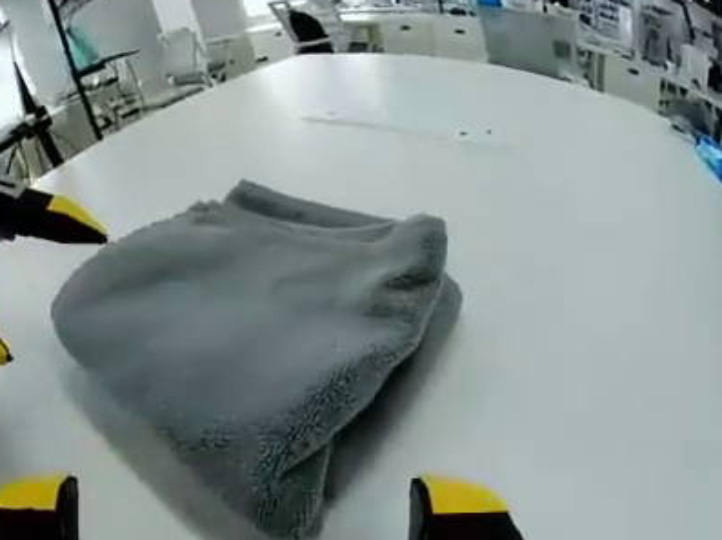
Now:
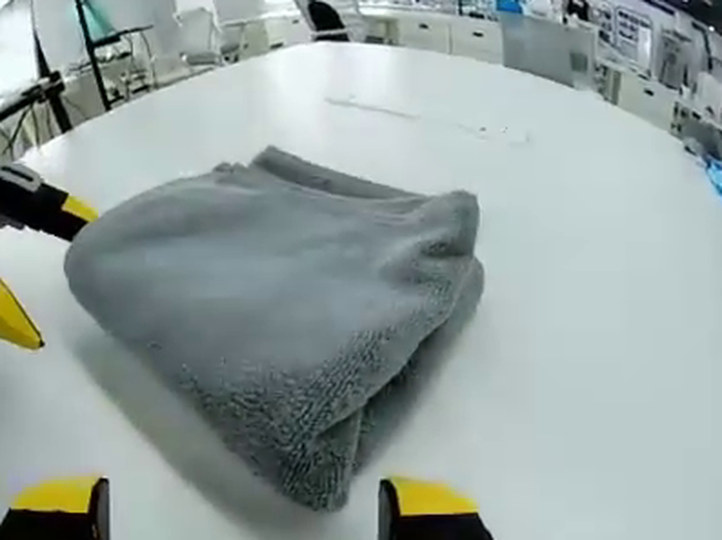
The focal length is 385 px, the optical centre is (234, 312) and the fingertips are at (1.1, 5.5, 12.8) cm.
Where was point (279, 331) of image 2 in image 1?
[249, 374]
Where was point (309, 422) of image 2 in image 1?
[271, 464]
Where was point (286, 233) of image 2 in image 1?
[258, 272]
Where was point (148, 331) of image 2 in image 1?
[129, 378]
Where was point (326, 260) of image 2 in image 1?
[296, 298]
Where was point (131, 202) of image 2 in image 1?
[113, 247]
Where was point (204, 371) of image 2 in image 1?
[173, 421]
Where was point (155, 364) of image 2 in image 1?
[138, 410]
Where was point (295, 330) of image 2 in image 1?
[264, 372]
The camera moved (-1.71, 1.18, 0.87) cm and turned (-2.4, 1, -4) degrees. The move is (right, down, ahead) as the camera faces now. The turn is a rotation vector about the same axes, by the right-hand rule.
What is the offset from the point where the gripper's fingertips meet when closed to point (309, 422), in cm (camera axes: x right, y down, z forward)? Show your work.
Same point in image 1: (271, 464)
Lens distortion: small
Corrected for the turn = (271, 464) rotated by (2.4, -1, 4) degrees = (254, 447)
Parallax in x = 254 − 309 = -55 px
Pixels from centre = 254 − 234 = 20 px
Depth = (focal length × move right − pixels from centre × move ahead) ÷ parallax = (385 × (-1.71) − 20 × 0.87) ÷ (-55) = (-658.35 − 17.4) ÷ (-55) = -675.75 ÷ (-55) = 12.3 cm
Right of the camera ≈ 2.5 cm
Down from the camera ≈ 3.7 cm
Offset = (right, down, depth) − fingertips = (2.5, 3.7, 12.3) − (1.1, 5.5, 12.8) = (1.4, -1.8, -0.5) cm
Between the fingers? no
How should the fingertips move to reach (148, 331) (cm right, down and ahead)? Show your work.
Same point in image 1: (129, 378)
Lens distortion: too large to triangulate
Depth ≈ 16.4 cm
Right of the camera = (x − centre x) × depth ÷ focal length = (148 − 234) × 16.4 ÷ 385 = -3.7 cm
Down from the camera = (y − centre y) × depth ÷ focal length = (331 − 312) × 16.4 ÷ 385 = 0.8 cm
Offset = (right, down, depth) − fingertips = (-3.7, 0.8, 16.4) − (1.1, 5.5, 12.8) = (-4.8, -4.7, 3.6) cm
Between the fingers? no
